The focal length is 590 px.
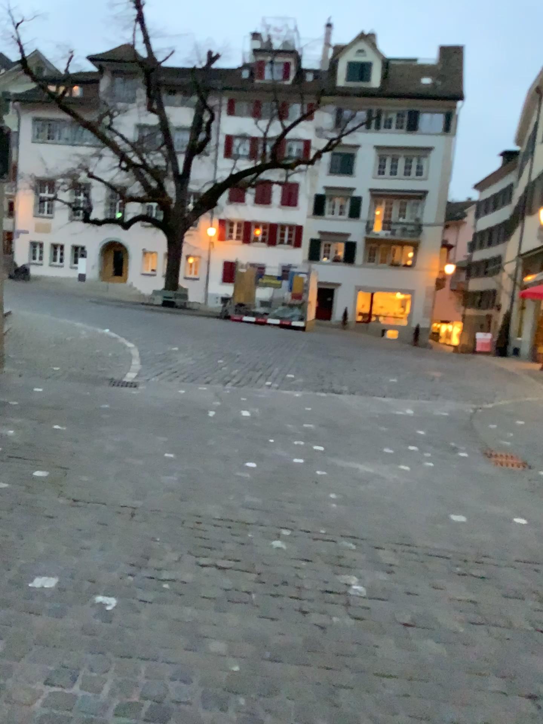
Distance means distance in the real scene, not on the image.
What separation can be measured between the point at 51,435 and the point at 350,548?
270 centimetres

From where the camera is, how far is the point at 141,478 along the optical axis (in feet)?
13.5

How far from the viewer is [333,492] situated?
437 centimetres

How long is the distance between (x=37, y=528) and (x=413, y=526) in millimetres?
2289

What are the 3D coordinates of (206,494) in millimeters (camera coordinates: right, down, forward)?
(-426, 939, 3959)

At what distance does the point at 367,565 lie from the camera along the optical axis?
318 centimetres

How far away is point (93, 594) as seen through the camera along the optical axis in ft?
8.32

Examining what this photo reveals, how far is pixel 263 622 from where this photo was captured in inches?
97.6

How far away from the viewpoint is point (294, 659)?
2256 mm

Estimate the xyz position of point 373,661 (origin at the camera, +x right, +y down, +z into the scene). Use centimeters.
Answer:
(40, 119, 230)

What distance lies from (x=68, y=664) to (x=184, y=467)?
246 cm

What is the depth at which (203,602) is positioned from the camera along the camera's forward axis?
258 centimetres

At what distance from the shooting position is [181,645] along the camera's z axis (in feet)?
7.38

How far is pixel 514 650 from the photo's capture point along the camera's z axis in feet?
8.22

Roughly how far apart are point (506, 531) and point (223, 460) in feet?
7.00

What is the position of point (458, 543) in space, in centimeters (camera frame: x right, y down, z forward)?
(116, 117, 367)
